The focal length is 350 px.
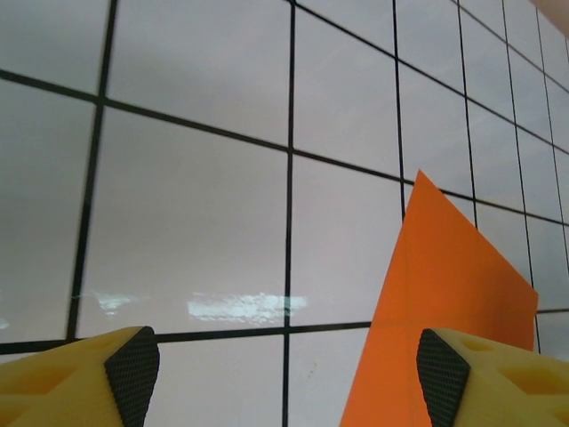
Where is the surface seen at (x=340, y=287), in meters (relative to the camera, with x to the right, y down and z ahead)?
(0.035, 0.043, 0.211)

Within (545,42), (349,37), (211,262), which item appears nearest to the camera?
(211,262)

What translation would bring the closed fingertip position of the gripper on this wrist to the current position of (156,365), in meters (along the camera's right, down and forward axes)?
(-0.036, 0.006, 0.001)

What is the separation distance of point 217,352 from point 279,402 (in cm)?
4.5

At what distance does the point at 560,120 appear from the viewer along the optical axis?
0.467 meters

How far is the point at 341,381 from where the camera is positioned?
0.202 meters

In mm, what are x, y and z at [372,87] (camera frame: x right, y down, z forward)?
(65, -93, 254)

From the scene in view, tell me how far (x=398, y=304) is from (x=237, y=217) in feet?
0.429

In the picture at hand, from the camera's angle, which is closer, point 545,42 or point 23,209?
point 23,209

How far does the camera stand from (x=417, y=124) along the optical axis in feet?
0.918

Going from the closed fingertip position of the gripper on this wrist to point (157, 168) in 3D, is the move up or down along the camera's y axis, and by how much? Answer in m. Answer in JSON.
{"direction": "up", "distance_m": 0.056}

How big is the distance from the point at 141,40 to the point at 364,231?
0.164 meters

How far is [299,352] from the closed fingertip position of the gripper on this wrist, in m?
0.103

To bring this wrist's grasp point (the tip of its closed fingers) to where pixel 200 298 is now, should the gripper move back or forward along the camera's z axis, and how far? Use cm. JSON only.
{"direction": "forward", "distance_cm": 6.9}

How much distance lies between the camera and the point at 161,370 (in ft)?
0.489

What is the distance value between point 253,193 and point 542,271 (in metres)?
0.352

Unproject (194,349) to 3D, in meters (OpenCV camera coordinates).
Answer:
(-0.040, 0.060, 0.158)

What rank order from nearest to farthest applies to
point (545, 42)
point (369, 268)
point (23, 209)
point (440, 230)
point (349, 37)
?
1. point (23, 209)
2. point (369, 268)
3. point (349, 37)
4. point (440, 230)
5. point (545, 42)

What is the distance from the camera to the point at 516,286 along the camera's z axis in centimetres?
33.4

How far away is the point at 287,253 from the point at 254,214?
28 mm

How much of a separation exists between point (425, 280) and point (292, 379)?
0.423 feet

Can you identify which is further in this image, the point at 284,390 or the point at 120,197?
the point at 284,390

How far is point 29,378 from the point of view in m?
0.069

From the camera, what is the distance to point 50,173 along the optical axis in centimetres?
13.7

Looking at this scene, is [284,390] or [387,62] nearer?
[284,390]

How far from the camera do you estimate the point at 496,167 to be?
34.4 cm

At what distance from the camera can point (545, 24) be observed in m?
0.484
